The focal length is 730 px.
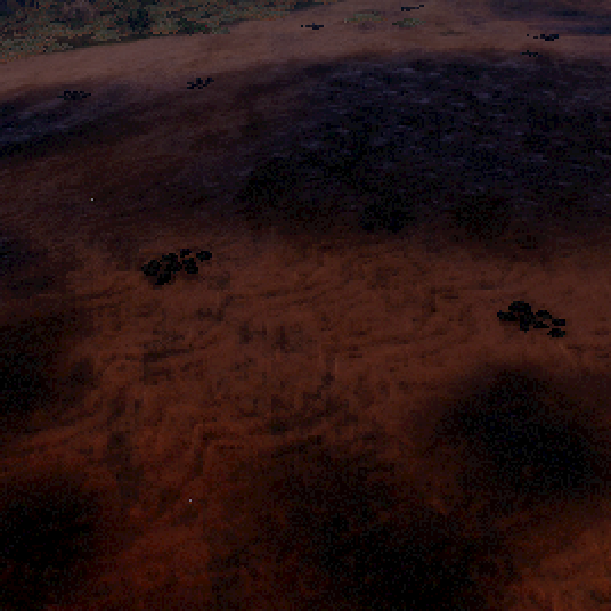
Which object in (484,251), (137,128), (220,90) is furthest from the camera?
(220,90)

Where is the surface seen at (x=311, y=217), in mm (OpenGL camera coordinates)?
(27, 1112, -8903)

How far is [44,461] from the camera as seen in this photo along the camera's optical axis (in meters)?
5.43

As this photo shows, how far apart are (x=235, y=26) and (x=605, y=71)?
981 centimetres

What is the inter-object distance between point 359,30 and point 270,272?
12072mm

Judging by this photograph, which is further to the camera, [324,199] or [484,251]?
[324,199]

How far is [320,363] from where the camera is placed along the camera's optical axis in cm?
636

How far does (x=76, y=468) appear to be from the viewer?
5379 millimetres

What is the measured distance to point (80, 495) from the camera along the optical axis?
5162 millimetres

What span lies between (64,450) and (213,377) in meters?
1.36

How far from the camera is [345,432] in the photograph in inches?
221

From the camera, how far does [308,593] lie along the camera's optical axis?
4.59m

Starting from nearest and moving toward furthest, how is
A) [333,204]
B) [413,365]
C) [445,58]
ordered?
1. [413,365]
2. [333,204]
3. [445,58]

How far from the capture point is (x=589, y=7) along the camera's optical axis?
59.3 feet

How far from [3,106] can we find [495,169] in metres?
9.55

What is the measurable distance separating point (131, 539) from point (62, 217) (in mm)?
5366

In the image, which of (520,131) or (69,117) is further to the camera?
(69,117)

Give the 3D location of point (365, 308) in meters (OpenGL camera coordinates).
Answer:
(0.52, 0.01, -7.02)

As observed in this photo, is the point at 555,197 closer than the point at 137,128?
Yes

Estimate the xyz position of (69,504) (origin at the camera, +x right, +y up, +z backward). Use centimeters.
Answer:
(-167, -136, -510)

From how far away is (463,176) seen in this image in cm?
981

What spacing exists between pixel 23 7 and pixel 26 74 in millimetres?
6888

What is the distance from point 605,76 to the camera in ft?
44.0
